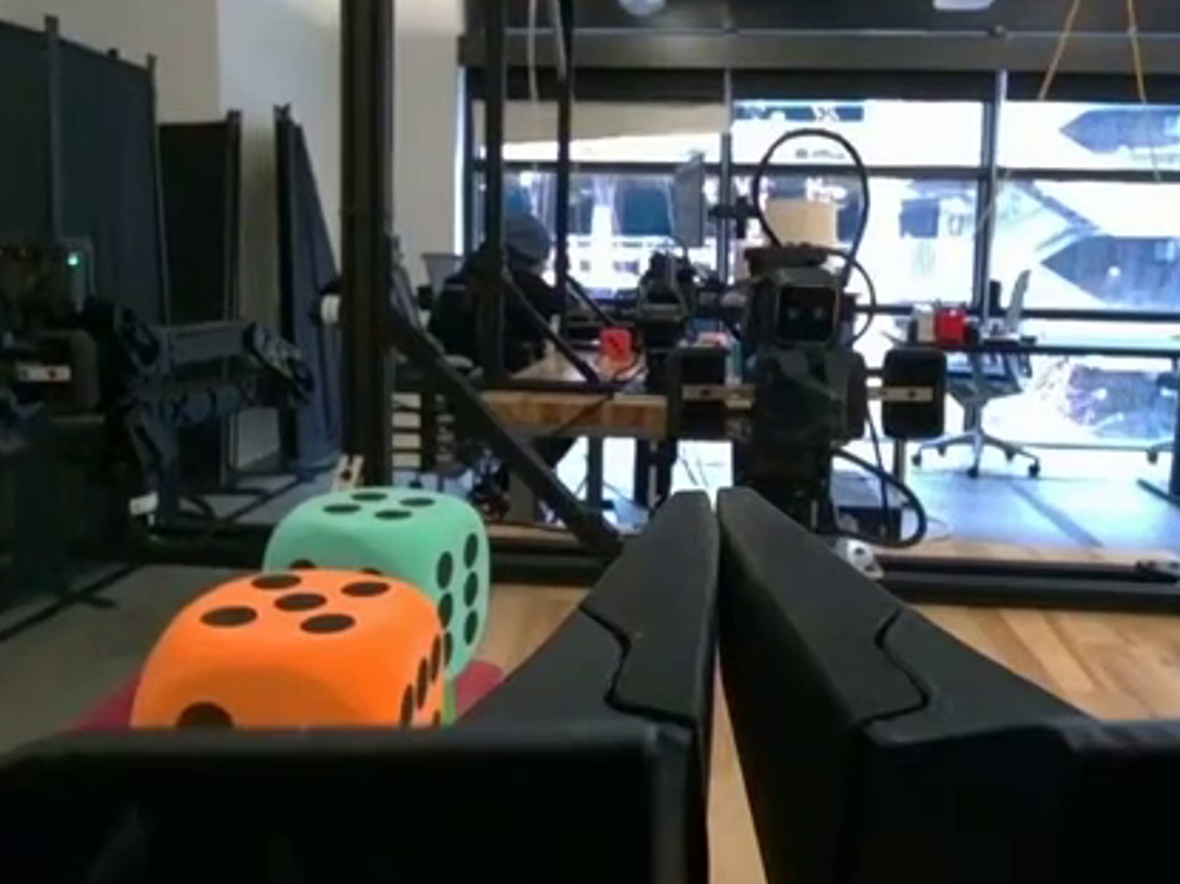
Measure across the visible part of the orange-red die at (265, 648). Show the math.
Physical size ≈ 8.9 cm
Edges: (157, 648), (442, 648)
Size in the image = 442 - 157 = 285 px
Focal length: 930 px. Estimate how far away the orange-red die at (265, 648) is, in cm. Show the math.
Distance from the camera = focal length * physical size / size in the image = 930 * 8.9 / 285 = 29.0 cm
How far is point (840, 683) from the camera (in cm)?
6.3
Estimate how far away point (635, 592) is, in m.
0.08
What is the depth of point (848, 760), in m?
0.06
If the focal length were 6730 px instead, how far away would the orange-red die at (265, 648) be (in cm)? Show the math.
Distance from the camera = focal length * physical size / size in the image = 6730 * 8.9 / 285 = 210.2 cm
